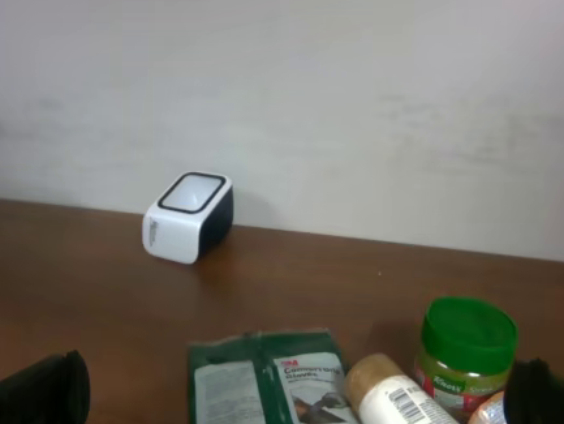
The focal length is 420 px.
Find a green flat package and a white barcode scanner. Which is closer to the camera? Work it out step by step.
Green flat package: at (266, 397), depth ≈ 33.3 cm
White barcode scanner: at (188, 215), depth ≈ 54.4 cm
Comparison: 33.3 < 54.4
Closer: green flat package
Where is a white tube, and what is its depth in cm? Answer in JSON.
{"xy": [416, 414], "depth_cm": 28.5}
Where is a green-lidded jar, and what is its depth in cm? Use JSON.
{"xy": [468, 355], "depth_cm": 29.3}
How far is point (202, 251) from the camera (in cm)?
55.8
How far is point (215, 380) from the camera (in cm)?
35.9
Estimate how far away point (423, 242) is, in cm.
62.3
